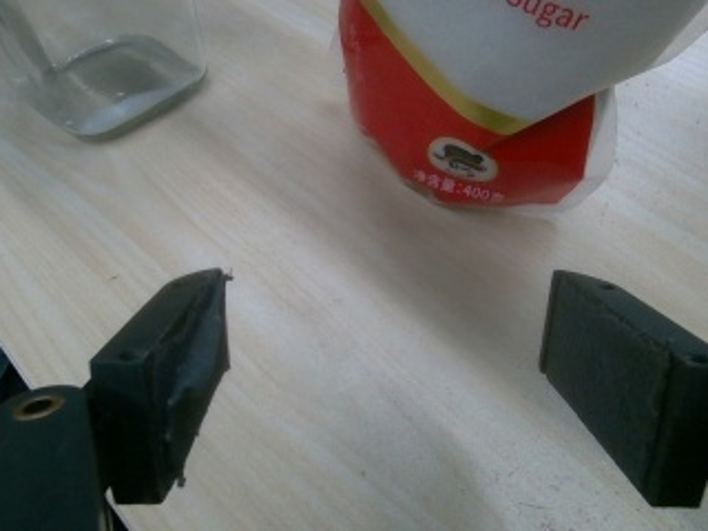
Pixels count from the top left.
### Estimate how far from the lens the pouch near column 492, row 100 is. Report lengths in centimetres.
about 13.0 centimetres

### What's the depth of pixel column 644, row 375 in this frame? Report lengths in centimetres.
about 7.3 centimetres

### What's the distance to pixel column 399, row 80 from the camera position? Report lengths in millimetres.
about 147 millimetres

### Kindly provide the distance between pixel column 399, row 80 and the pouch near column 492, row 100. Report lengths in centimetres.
about 3.1 centimetres

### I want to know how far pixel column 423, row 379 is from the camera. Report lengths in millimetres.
about 150 millimetres

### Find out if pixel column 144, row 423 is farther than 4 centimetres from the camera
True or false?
true

